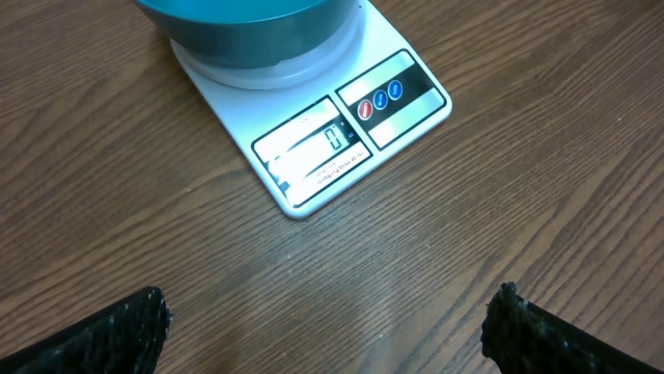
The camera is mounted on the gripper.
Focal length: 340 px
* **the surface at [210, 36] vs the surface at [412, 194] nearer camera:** The surface at [210, 36]
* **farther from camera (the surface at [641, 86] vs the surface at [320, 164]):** The surface at [641, 86]
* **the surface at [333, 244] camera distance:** 9 inches
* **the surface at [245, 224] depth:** 9 inches
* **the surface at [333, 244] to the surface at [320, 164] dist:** 2 inches
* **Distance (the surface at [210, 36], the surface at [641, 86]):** 14 inches
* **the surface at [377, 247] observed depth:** 9 inches
